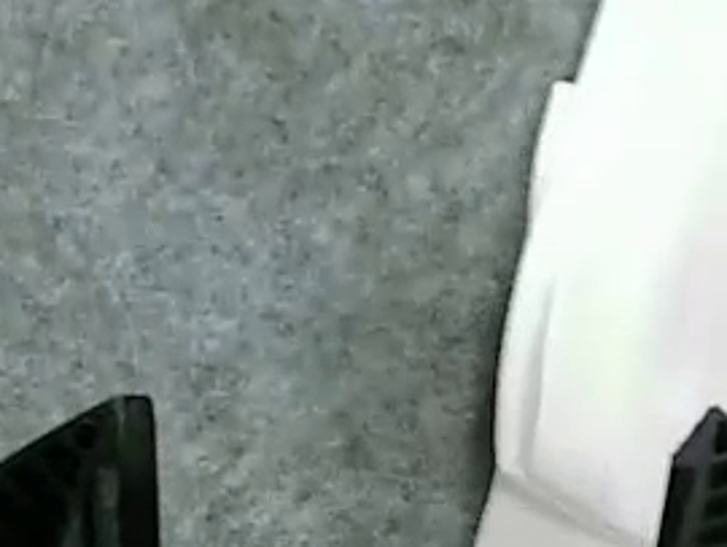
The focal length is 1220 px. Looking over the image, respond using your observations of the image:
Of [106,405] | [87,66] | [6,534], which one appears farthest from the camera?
[87,66]

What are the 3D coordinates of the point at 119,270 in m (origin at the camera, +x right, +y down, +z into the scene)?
(-0.033, 0.000, 0.163)

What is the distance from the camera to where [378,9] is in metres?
0.159

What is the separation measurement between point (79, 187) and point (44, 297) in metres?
0.016

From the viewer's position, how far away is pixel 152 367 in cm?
16.8

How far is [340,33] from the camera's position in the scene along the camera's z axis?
0.522 ft

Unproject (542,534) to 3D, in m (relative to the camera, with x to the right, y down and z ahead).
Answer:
(0.025, 0.037, 0.183)

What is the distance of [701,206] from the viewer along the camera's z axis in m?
0.173

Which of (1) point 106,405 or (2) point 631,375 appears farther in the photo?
(2) point 631,375

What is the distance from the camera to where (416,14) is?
0.160 meters

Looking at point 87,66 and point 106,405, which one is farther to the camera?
point 87,66

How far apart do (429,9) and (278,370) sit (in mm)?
53

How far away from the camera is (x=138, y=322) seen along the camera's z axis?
0.544ft

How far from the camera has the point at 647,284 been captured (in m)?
0.174

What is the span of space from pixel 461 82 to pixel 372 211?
0.068 feet

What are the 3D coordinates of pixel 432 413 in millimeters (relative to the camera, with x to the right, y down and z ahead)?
(9, 20, 176)

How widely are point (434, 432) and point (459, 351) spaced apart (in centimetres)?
1.2

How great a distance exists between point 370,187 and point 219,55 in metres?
0.027

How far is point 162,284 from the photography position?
165 mm

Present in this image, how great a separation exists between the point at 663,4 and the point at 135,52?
0.224 ft

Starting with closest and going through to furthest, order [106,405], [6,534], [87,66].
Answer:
[6,534] < [106,405] < [87,66]

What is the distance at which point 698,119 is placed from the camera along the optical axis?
169 mm
